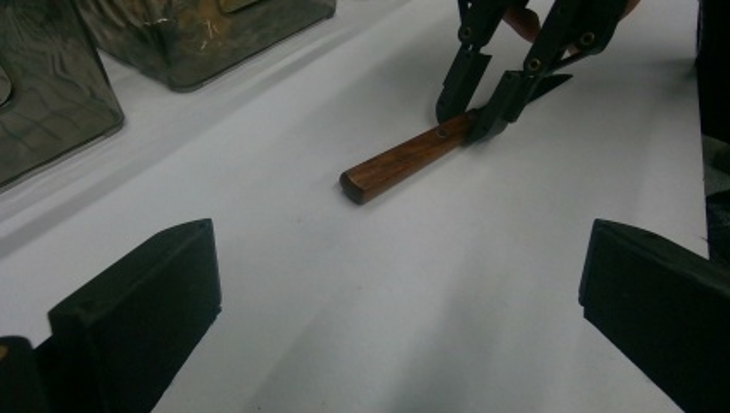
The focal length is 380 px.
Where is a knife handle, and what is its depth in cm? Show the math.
Pixel: (405, 159)
Endpoints: (406, 142), (420, 170)
Size in pixels = sqrt((420 - 406)^2 + (170 - 142)^2) = 31 px
Real size: about 1.6 cm
Distance from the camera = focal length * real size / size in pixels = 380 * 1.6 / 31 = 19.6 cm
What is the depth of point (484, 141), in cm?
21.4
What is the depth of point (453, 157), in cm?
20.2
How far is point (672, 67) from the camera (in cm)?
31.2
